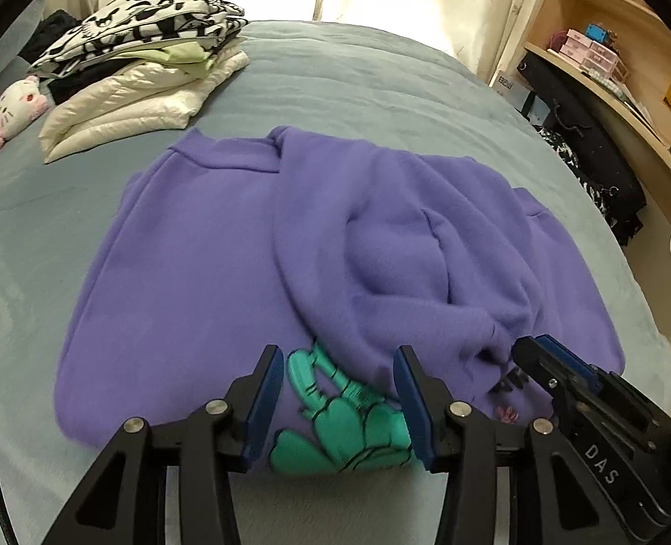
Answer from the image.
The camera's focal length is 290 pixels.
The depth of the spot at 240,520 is 3.9 inches.
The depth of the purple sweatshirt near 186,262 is 7.4 inches.
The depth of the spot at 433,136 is 15.9 inches.
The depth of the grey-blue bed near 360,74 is 19.7 inches.
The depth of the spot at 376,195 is 8.5 inches.
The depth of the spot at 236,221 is 8.3 inches.
